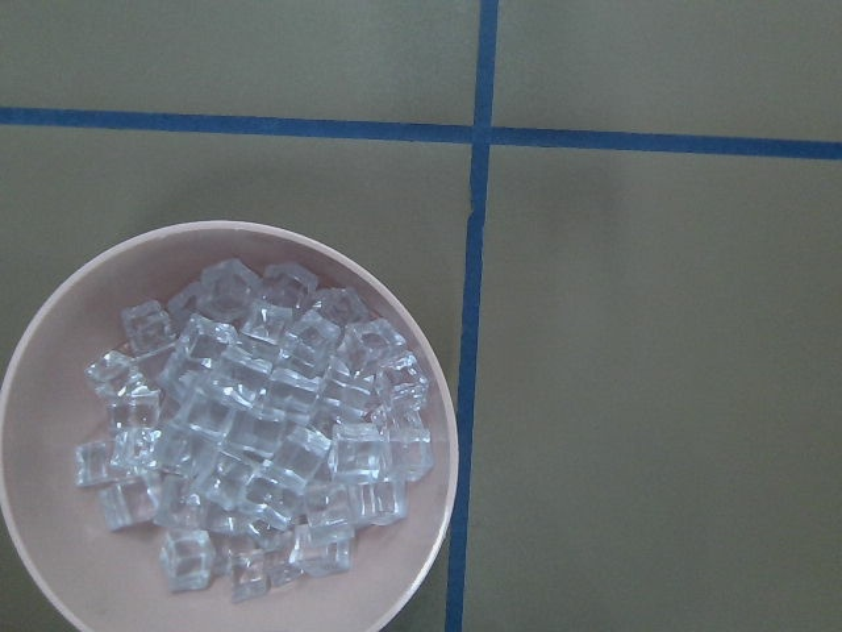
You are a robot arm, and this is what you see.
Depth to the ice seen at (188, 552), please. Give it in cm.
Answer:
30.8 cm.
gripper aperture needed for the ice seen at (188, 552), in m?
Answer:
0.027 m.
